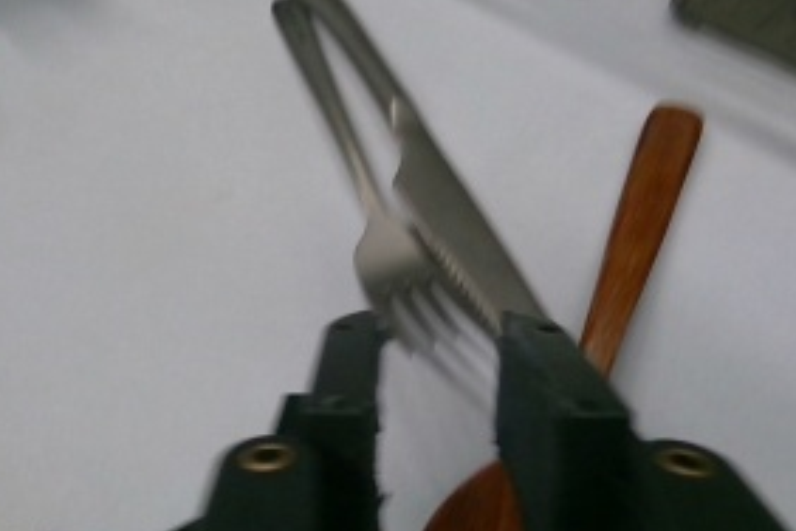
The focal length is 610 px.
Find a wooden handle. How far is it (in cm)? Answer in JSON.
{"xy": [670, 134], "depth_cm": 17.6}
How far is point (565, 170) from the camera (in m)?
0.184
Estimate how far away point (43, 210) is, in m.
0.213
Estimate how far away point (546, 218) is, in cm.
17.6
